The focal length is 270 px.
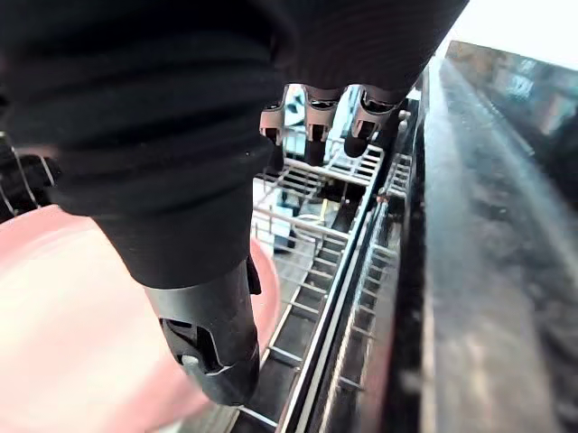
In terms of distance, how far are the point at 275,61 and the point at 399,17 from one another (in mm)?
32

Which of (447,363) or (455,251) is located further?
(455,251)

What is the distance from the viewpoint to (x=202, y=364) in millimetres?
76

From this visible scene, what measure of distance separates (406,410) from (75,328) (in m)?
0.184

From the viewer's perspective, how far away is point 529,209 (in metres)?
0.116

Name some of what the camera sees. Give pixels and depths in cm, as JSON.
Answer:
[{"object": "cup", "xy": [63, 362], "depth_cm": 15.0}]

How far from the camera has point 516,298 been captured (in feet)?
0.289

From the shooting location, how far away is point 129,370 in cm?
14.9

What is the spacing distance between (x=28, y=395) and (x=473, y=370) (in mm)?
196

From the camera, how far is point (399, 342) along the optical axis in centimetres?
9.7

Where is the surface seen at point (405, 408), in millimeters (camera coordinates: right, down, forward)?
(36, 53, 80)

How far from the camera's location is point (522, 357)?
0.075 meters

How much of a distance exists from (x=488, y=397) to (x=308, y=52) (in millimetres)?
100

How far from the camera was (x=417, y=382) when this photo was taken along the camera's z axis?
3.17 inches

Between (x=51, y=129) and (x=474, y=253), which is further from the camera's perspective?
(x=474, y=253)

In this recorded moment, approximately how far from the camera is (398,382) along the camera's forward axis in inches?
3.53

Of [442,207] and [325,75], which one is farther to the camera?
[442,207]

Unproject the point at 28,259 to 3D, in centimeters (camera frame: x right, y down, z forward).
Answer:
(-18.2, 2.3, 19.6)
